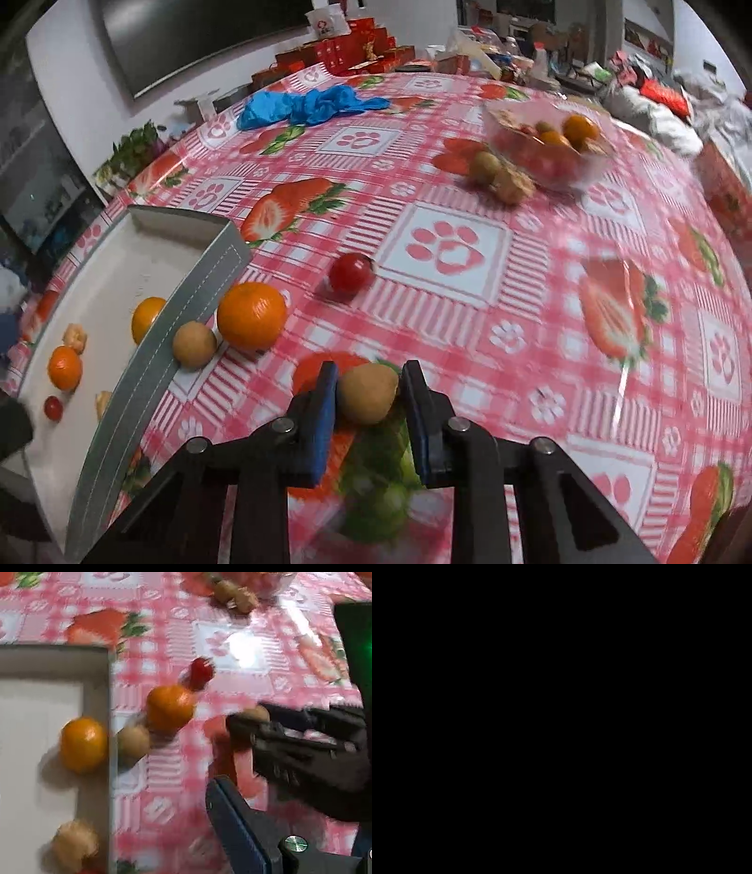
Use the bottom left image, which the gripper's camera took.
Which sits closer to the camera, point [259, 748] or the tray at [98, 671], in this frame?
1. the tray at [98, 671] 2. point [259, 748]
2.
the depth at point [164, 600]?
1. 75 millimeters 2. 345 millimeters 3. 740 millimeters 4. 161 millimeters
2.
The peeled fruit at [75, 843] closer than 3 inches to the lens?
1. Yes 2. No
2.
